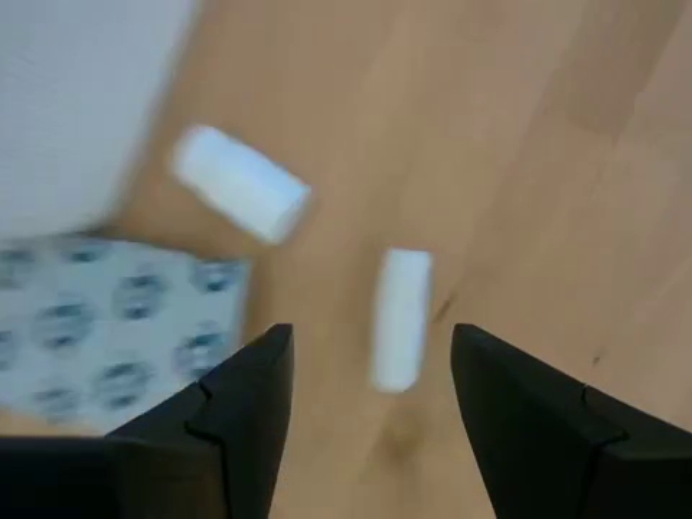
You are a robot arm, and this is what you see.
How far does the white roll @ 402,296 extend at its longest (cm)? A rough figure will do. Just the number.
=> 8
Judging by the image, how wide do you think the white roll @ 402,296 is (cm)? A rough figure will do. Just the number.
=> 3
